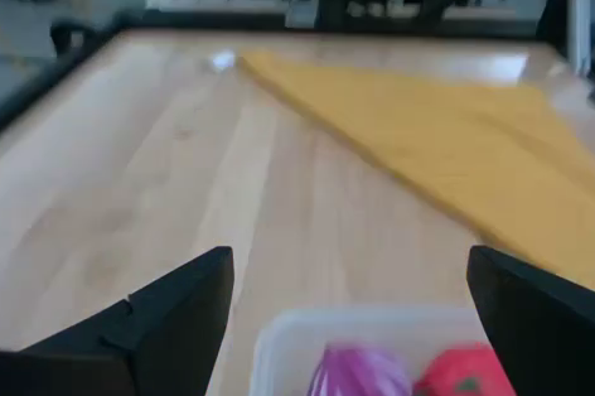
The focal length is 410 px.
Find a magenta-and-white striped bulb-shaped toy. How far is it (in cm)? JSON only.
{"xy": [359, 390], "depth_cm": 19.5}
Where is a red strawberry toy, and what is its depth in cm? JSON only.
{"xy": [463, 390], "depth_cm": 19.6}
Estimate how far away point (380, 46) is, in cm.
65.0
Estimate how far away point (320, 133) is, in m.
0.455
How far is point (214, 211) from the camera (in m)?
0.356
